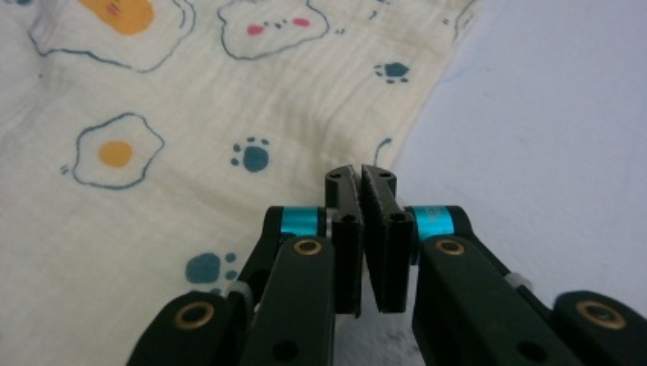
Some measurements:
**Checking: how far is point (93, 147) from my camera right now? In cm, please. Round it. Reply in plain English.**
Estimated at 10 cm.

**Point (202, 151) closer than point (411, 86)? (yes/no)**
yes

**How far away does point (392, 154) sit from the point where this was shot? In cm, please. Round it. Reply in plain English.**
12 cm or so.

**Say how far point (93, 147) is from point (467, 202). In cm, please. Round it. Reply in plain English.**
Straight line: 12 cm.

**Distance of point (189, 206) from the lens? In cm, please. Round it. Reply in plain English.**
About 10 cm.

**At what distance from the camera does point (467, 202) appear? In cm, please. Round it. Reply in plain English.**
It's about 12 cm away.

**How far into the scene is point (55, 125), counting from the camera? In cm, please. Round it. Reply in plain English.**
Approximately 11 cm.

